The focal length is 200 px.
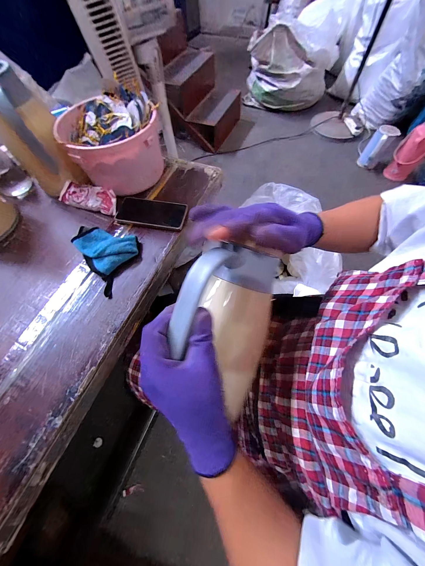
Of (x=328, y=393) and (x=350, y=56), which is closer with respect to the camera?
(x=328, y=393)

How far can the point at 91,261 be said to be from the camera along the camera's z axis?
42.8 centimetres

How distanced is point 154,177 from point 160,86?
47.7 cm

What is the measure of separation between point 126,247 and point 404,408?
456 millimetres

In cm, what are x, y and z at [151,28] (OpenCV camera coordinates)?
(-18.0, -75.4, 60.0)

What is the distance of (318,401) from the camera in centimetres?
18.8

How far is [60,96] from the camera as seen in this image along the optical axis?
173.5 cm

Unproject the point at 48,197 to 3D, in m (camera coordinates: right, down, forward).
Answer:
(-0.443, -0.231, 0.548)

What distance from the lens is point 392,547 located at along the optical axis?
12.1 cm

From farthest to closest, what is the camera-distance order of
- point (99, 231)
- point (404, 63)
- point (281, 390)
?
point (404, 63), point (99, 231), point (281, 390)

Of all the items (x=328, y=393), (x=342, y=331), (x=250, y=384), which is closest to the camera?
(x=328, y=393)

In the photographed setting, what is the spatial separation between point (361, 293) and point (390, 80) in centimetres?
224.2

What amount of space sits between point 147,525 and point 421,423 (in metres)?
1.055

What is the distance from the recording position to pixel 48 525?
0.761m

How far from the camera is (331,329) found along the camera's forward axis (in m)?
0.227

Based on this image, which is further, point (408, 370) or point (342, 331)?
point (342, 331)

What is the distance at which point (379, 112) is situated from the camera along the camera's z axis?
168.6 centimetres

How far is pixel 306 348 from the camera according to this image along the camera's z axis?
0.275m

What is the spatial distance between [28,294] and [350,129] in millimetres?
2433

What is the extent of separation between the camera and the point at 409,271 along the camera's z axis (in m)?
0.200

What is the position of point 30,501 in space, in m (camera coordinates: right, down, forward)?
(-0.274, 0.329, 0.306)

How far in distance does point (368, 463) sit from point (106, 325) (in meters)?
0.392
